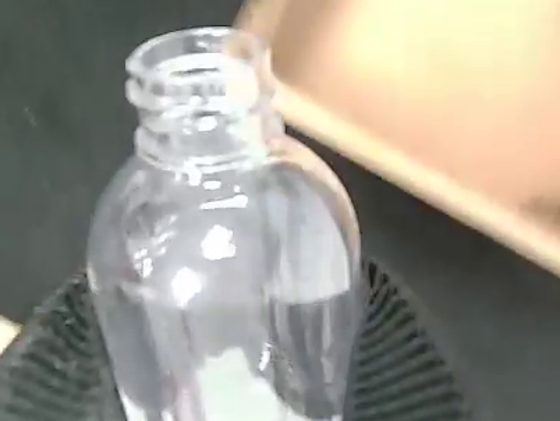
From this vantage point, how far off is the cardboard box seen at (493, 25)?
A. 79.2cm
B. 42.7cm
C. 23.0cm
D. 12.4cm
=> C
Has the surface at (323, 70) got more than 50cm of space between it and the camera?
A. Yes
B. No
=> B
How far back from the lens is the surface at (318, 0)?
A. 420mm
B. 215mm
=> B
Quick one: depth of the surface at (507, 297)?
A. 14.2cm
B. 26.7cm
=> B
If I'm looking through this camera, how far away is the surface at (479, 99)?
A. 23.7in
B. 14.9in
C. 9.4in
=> C
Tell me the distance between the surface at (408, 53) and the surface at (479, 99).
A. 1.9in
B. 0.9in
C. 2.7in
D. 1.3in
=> D
